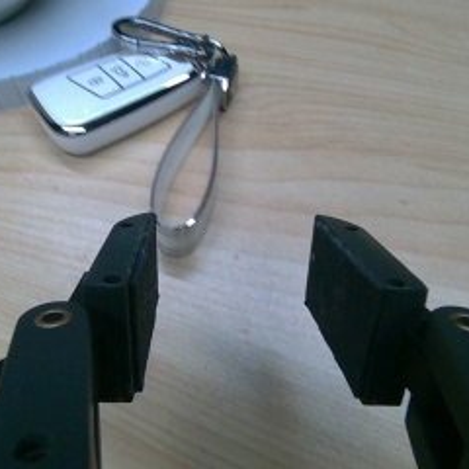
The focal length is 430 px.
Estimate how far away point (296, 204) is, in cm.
15.9
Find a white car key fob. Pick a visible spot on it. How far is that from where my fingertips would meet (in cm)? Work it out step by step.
Where the fingertips would meet: at (232, 259), depth: about 11.2 cm
White car key fob: at (106, 98), depth: about 16.5 cm
Ahead = object depth - fingertip depth = 16.5 - 11.2 = 5.3 cm
Right of the fingertips: about -4.5 cm
Down from the fingertips: about -5.9 cm
Total distance = sqrt(ahead^2 + right^2 + down^2) = sqrt(5.3^2 + (-4.5)^2 + (-5.9)^2) = 9.1 cm
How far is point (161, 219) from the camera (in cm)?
15.4
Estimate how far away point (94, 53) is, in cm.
18.7
